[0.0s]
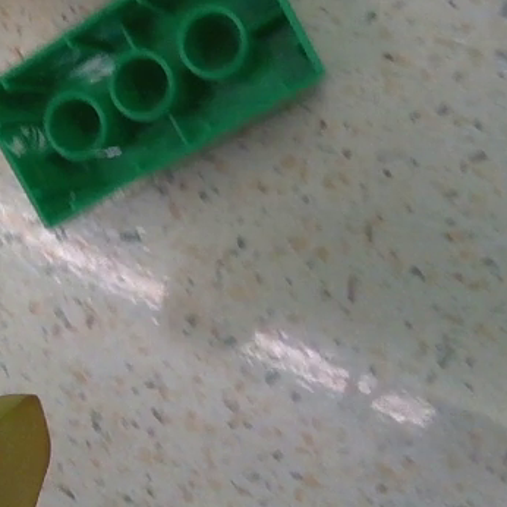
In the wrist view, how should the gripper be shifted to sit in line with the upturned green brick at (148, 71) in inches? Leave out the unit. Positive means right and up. [-1.0, 1.9]
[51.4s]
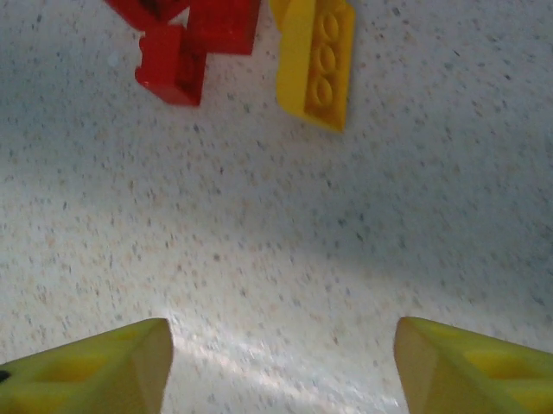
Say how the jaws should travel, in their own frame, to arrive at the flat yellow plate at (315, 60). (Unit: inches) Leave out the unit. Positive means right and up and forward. [0.6, 2.6, 3.9]
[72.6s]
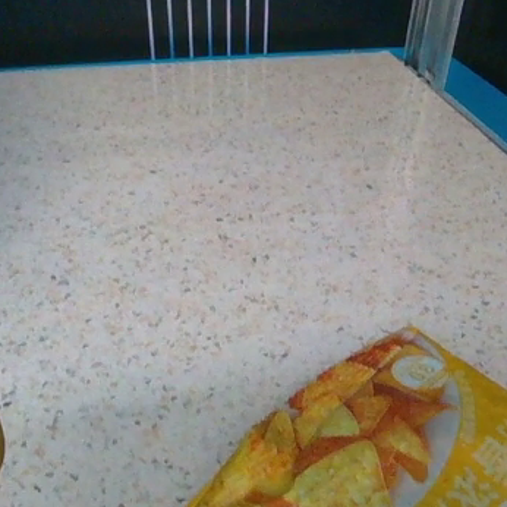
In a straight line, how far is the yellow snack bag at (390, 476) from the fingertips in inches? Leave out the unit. 3.9
